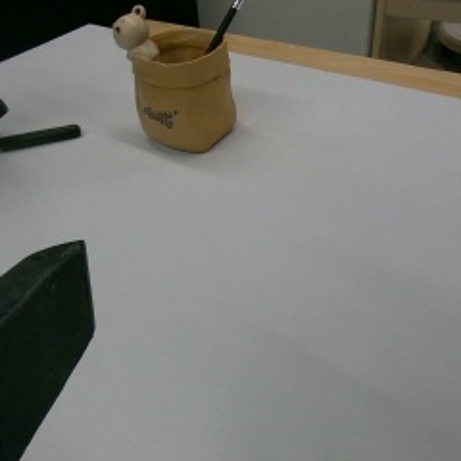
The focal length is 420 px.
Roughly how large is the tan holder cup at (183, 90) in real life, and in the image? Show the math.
Actual size ≈ 10.0 cm
Opposite edges: (178, 32), (190, 150)
Size in pixels = √((190 - 178)² + (150 - 32)²) = 119 px
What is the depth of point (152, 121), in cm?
34.1
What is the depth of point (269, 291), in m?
0.239
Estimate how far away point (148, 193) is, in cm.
31.6
